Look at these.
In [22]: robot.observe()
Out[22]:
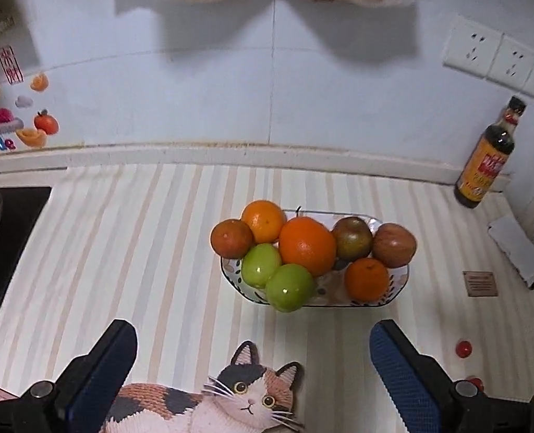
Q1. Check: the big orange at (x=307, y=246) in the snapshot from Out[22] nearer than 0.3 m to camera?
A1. No.

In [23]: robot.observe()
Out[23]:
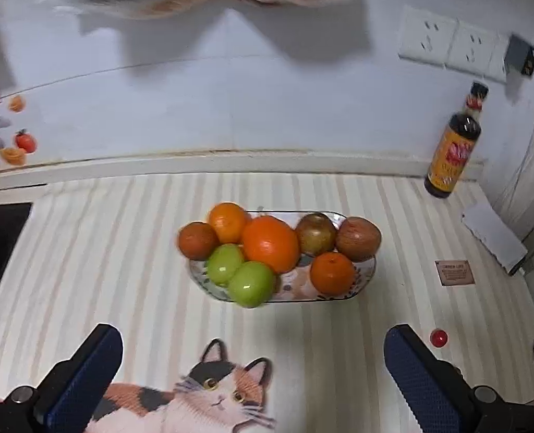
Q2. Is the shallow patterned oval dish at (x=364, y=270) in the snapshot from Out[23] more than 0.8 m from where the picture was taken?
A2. No.

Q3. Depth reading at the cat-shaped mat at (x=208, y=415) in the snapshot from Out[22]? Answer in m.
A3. 0.32 m.

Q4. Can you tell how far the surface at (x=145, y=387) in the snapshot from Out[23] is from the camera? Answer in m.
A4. 0.34 m.

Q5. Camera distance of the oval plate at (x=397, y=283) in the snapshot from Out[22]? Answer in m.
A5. 0.42 m.

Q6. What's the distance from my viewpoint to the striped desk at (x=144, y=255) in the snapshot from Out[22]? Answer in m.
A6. 0.46 m.

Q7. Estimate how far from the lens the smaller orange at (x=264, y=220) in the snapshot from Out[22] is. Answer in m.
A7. 0.43 m.

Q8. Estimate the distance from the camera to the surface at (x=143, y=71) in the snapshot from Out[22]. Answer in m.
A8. 0.44 m.

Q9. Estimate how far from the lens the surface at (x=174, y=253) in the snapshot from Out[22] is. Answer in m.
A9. 0.46 m.

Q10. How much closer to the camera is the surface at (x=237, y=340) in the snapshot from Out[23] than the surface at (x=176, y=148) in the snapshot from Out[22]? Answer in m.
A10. 0.16 m.

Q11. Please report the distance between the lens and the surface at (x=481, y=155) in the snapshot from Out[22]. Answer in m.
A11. 0.47 m.

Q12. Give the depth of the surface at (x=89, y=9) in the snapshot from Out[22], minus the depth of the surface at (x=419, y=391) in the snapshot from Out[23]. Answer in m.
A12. 0.26 m.

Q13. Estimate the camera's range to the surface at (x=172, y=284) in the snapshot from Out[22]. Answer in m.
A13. 0.43 m.

